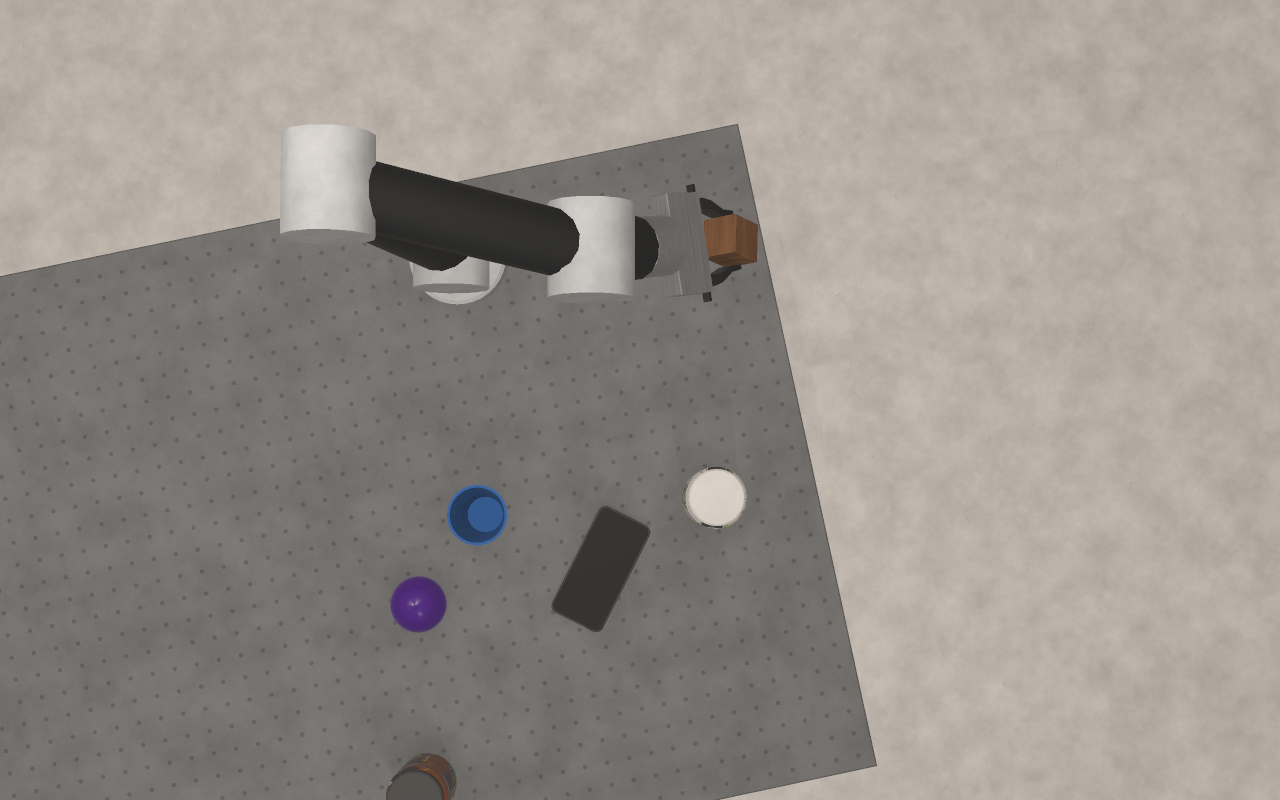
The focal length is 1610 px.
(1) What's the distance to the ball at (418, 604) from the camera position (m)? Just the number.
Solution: 1.88
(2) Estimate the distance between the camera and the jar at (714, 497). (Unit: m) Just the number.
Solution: 1.80
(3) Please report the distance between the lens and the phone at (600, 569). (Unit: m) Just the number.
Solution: 1.94
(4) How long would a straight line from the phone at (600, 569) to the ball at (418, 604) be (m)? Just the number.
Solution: 0.22
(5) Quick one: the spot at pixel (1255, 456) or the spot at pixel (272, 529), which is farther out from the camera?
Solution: spot at pixel (1255, 456)
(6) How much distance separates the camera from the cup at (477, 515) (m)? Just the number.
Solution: 1.94
